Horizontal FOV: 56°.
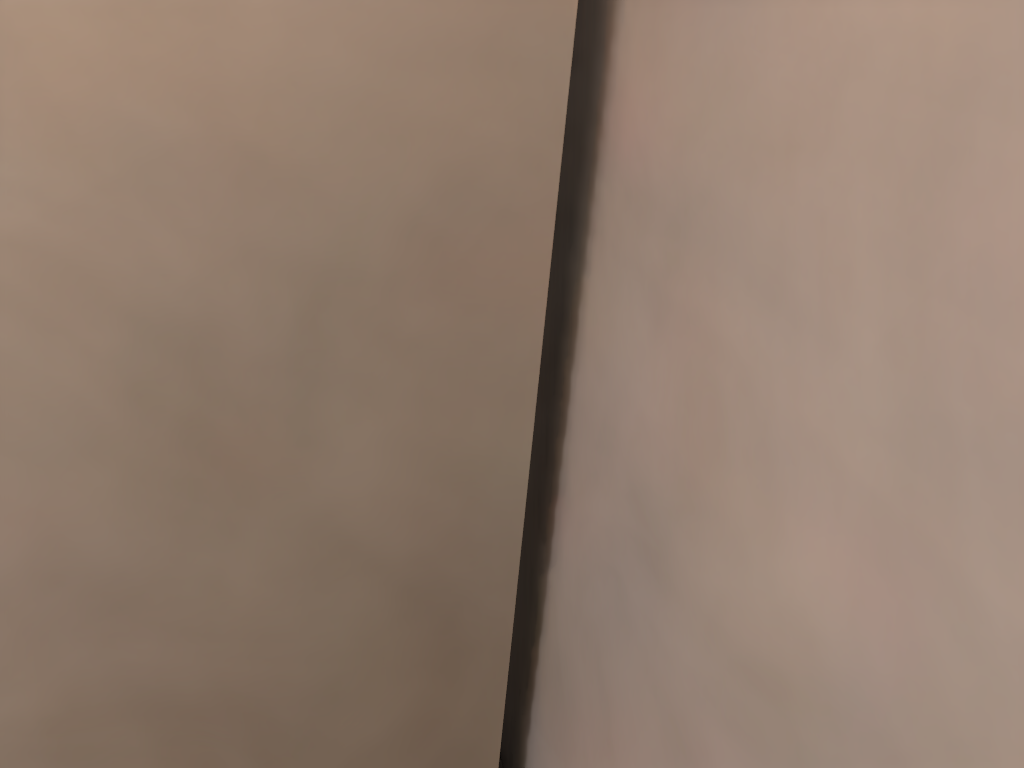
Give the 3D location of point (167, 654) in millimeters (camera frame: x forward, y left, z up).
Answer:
(1365, 490, -384)

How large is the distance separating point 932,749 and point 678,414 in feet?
1.422

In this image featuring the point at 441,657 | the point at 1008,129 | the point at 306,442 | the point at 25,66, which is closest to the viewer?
the point at 1008,129

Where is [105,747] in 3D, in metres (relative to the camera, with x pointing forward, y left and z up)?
(1.412, 0.597, -0.534)

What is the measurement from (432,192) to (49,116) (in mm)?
424

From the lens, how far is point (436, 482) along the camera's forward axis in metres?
1.343

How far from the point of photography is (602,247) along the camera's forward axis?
3.921 feet

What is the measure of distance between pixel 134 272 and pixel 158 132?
16.7 centimetres

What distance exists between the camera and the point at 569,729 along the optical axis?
1388 mm

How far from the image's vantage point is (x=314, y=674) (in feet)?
4.731

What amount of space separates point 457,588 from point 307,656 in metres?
0.243

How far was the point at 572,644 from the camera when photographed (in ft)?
4.471

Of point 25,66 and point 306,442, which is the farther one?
point 306,442

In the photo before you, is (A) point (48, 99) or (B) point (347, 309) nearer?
(A) point (48, 99)

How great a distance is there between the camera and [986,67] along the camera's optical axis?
21.76 inches

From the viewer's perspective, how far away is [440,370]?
4.161 ft

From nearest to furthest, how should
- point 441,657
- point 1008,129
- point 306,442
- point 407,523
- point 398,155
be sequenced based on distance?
point 1008,129 → point 398,155 → point 306,442 → point 407,523 → point 441,657

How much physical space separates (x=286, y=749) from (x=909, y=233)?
1.254 metres

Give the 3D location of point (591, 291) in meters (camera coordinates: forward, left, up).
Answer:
(1.241, -0.103, 0.119)

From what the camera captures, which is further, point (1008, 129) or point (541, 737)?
point (541, 737)

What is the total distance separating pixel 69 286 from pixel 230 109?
280 millimetres

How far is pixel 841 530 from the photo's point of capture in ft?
2.320

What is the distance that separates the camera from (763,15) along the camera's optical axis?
2.613ft
